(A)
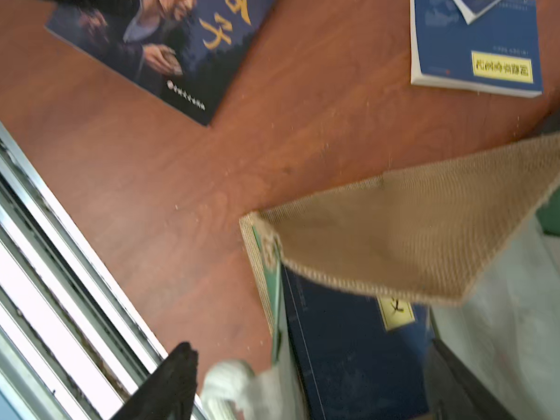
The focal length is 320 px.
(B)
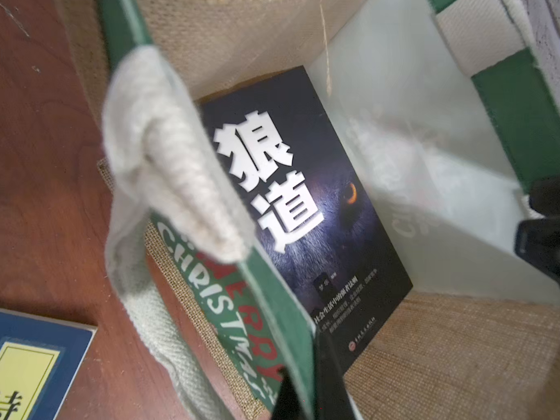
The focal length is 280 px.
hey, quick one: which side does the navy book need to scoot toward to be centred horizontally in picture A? Left
